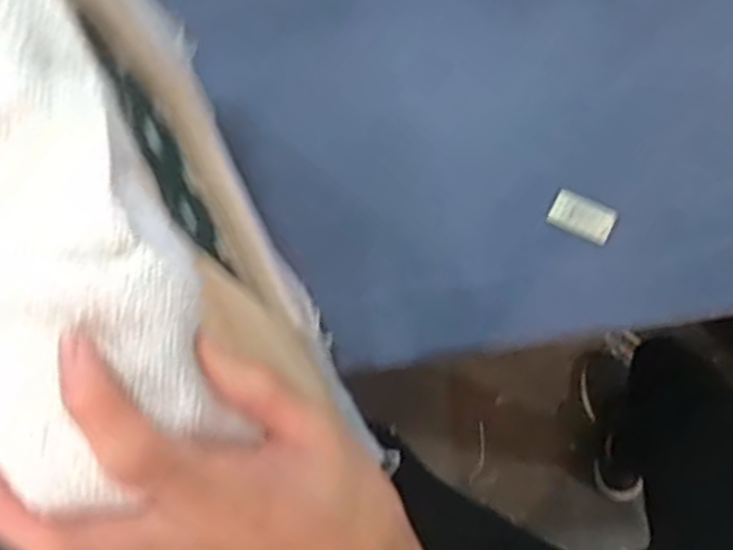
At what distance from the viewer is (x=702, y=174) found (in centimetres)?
77.0

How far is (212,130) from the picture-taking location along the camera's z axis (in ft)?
2.492

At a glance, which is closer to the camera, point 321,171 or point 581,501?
point 321,171

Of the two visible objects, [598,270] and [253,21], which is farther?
[253,21]

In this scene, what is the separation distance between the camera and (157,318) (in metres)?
0.264

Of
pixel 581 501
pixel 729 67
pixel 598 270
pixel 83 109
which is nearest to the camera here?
pixel 83 109

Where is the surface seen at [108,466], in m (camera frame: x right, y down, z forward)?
(-0.084, 0.062, 0.243)

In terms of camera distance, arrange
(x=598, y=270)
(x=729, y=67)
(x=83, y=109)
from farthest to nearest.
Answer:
(x=729, y=67) → (x=598, y=270) → (x=83, y=109)

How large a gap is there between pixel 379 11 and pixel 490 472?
931mm

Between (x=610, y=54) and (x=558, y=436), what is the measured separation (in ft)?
2.774

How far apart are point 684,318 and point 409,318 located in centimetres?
26.8

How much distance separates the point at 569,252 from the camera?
735mm

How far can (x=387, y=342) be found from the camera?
0.718 metres

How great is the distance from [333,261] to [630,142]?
13.50 inches

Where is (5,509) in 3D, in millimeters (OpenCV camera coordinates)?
(-125, 81, 261)

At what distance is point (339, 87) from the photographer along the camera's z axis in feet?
2.697

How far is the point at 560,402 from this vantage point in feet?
4.683

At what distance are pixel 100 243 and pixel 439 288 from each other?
489 mm

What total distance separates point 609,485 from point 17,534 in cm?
124.3

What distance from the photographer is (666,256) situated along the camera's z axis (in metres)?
0.734

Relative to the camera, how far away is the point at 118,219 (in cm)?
27.0

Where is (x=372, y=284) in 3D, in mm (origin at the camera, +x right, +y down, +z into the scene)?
(6, 9, 739)

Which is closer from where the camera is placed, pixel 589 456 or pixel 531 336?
pixel 531 336
